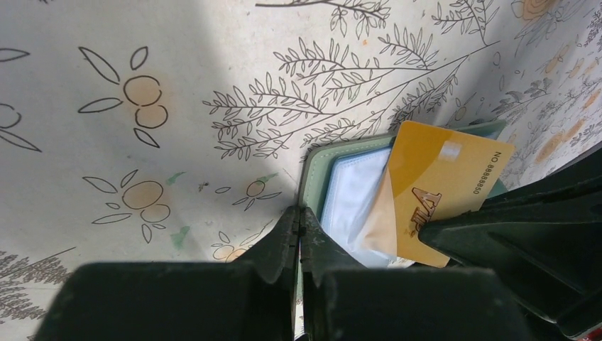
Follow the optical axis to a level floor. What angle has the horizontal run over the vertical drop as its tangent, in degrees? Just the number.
48
